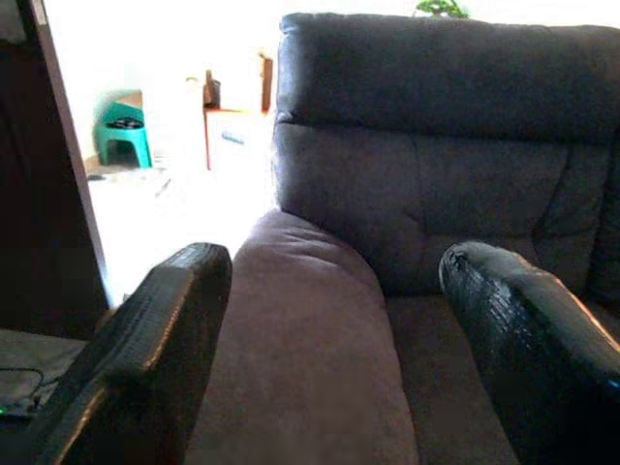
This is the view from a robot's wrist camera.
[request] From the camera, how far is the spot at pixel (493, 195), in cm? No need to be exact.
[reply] 76 centimeters from the camera.
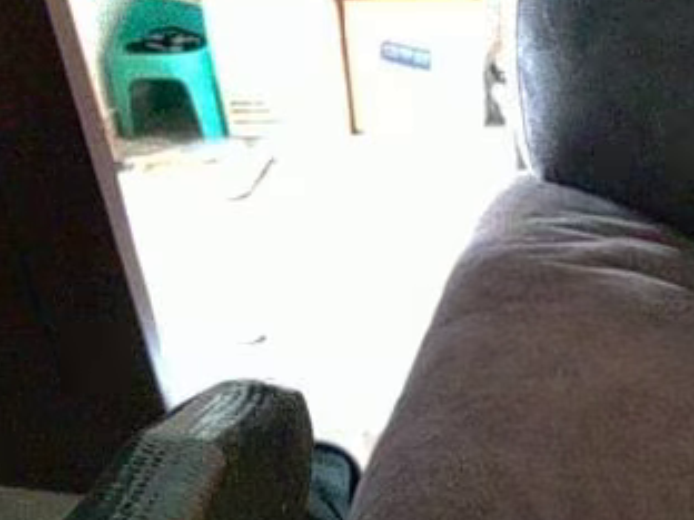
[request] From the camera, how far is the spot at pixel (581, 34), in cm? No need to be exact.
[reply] 74 centimeters from the camera.
